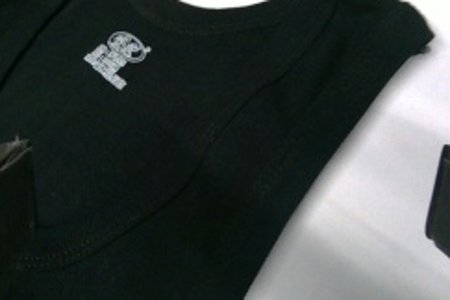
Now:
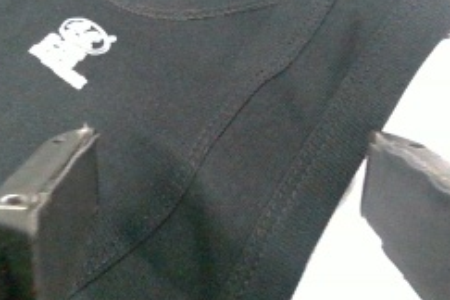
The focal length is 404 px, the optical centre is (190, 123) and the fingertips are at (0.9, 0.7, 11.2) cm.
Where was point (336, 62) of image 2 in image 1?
[322, 71]
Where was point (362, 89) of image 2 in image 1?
[339, 95]
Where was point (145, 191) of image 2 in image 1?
[165, 170]
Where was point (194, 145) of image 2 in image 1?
[204, 136]
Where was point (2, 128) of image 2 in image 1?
[62, 119]
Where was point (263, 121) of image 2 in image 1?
[257, 118]
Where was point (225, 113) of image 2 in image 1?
[228, 111]
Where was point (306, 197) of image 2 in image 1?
[285, 177]
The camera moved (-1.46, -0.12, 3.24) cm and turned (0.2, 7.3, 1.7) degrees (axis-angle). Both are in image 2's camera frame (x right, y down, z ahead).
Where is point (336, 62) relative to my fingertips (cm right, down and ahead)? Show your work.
Match in image 1: (322, 71)
Lens distortion: small
With the camera's turn undone = (322, 71) rotated by (-0.2, -7.3, -1.7) degrees = (265, 71)
Parallax in x = 265 - 336 = -71 px
Pixels from centre = 265 - 190 = 75 px
Depth = (focal length × move right - pixels from centre × move ahead) / parallax = (404 × (-1.46) - 75 × 3.24) / (-71) = (-589.84 - 243) / (-71) = -832.84 / (-71) = 11.7 cm
Right of the camera = (x - centre x) × depth / focal length = (336 - 190) × 11.7 / 404 = 4.2 cm
Down from the camera = (y - centre y) × depth / focal length = (62 - 123) × 11.7 / 404 = -1.8 cm
Offset = (right, down, depth) - fingertips = (4.2, -1.8, 11.7) - (0.9, 0.7, 11.2) = (3.3, -2.5, 0.5) cm
Would closing now pinch that exact spot? no
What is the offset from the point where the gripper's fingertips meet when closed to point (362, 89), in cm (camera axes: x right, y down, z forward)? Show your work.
Match in image 1: (339, 95)
Lens distortion: small
With the camera's turn undone = (339, 95) rotated by (-0.2, -7.3, -1.7) degrees = (282, 94)
Parallax in x = 282 - 362 = -80 px
Pixels from centre = 282 - 190 = 92 px
Depth = (focal length × move right - pixels from centre × move ahead) / parallax = (404 × (-1.46) - 92 × 3.24) / (-80) = (-589.84 - 298.08) / (-80) = -887.92 / (-80) = 11.1 cm
Right of the camera = (x - centre x) × depth / focal length = (362 - 190) × 11.1 / 404 = 4.7 cm
Down from the camera = (y - centre y) × depth / focal length = (89 - 123) × 11.1 / 404 = -0.9 cm
Offset = (right, down, depth) - fingertips = (4.7, -0.9, 11.1) - (0.9, 0.7, 11.2) = (3.8, -1.6, -0.1) cm
Would closing now pinch that exact spot? maybe
